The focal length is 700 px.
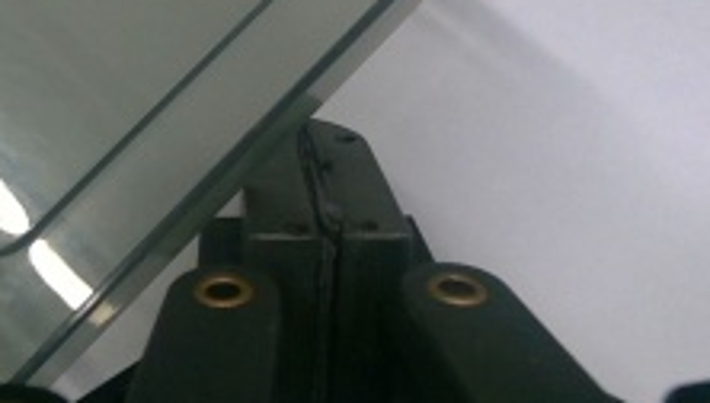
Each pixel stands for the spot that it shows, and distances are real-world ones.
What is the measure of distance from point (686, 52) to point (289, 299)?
0.10m

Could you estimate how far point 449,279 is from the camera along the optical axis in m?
0.08

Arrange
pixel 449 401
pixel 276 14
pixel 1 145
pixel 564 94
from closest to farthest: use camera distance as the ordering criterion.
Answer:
pixel 449 401 → pixel 1 145 → pixel 276 14 → pixel 564 94

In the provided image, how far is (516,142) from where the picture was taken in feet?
0.42

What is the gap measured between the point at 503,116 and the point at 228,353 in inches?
3.19

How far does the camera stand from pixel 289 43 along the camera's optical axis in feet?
0.35

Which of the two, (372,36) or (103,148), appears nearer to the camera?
(103,148)

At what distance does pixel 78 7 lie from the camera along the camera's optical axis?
0.337 feet

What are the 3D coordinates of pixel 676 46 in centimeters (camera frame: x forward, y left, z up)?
(14.4, -6.1, 3.1)

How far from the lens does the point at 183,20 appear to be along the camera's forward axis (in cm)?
10.6

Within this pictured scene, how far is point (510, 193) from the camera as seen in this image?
12.4 centimetres

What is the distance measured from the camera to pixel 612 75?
138 millimetres

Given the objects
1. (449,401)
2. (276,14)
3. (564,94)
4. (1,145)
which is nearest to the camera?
(449,401)

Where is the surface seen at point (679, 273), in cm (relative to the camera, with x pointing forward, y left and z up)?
(12.6, -5.2, -1.1)

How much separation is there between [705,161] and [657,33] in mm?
27

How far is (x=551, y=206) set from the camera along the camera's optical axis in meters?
0.12

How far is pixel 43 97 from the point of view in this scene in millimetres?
94

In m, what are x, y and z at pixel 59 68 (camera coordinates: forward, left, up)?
(0.097, 0.044, 0.020)

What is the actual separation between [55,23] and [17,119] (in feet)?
0.06

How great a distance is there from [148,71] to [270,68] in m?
0.02

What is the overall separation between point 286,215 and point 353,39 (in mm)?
42

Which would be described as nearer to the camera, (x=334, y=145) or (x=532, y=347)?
(x=532, y=347)

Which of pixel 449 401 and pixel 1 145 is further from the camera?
pixel 1 145
